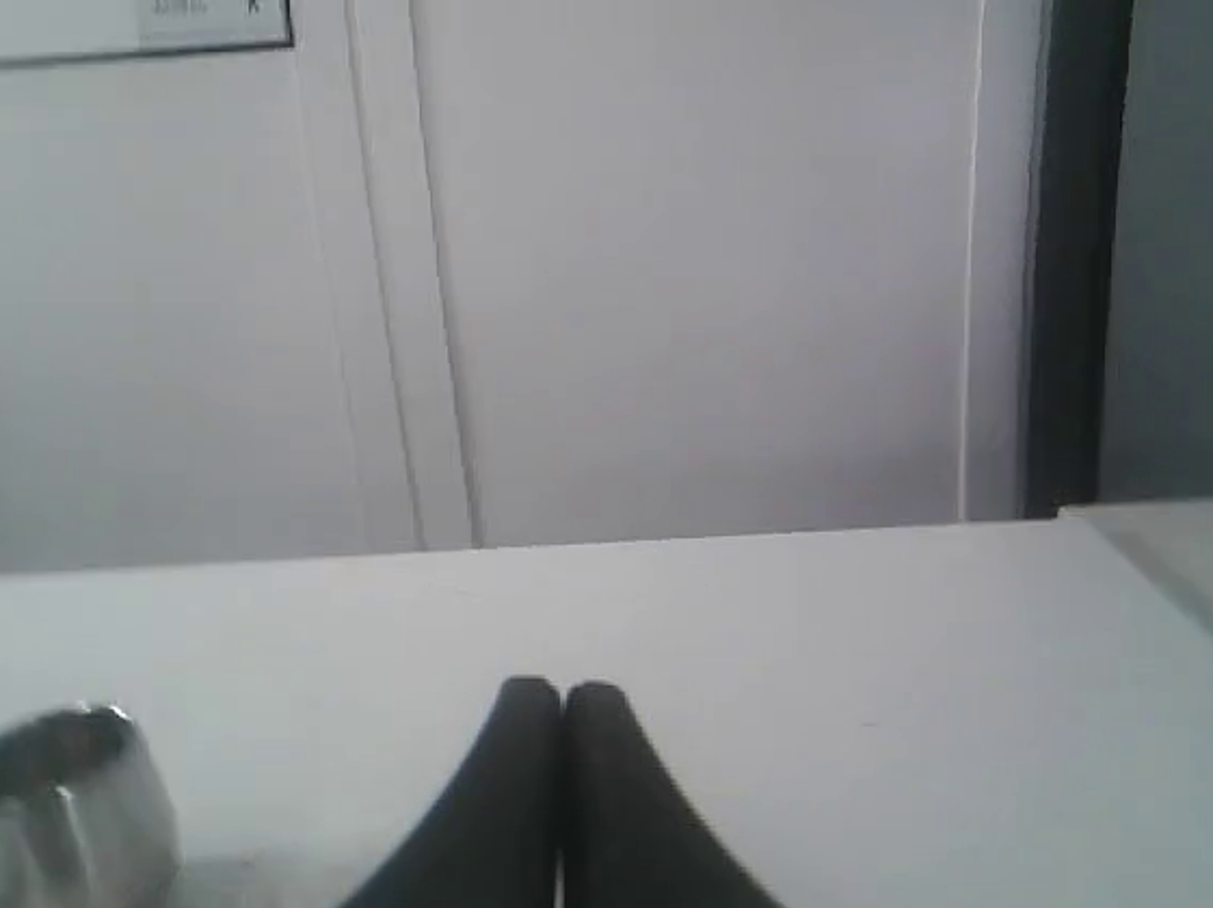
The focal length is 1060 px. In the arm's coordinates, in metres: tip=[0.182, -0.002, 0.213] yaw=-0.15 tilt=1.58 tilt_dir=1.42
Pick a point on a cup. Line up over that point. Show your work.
Cup: pixel (68, 857)
Spot straight below the gripper: below the picture
Gap right in the picture ≈ -0.209 m
Gap up in the picture ≈ 0.228 m
Picture right, in the arm's axes = (cos(yaw), sin(yaw)) = (cos(-0.15), sin(-0.15)) = (0.989, -0.149)
Picture up, in the arm's axes = (-sin(yaw), cos(yaw)) = (0.149, 0.989)
Move = gap right × picture right + gap up × picture up = -0.209 × (0.989, -0.149) + 0.228 × (0.149, 0.989) = (-0.173, 0.257) m
Goal = tip + move = (0.182, -0.002) + (-0.173, 0.257) = (0.009, 0.255) m
Length of the move = √((-0.173)² + 0.257²) = 0.310 m
Lined up to begin with (within 0.02 m)? 0.310 ≥ 0.02, so no
